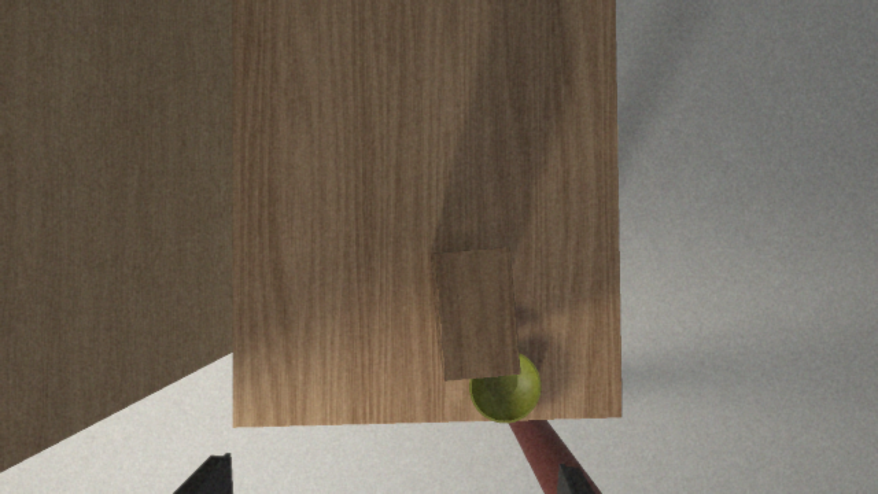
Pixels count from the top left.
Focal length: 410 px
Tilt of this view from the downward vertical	3°
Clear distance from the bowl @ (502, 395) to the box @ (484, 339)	0.5 in
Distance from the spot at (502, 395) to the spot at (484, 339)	8.1 in
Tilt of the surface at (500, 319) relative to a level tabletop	0°
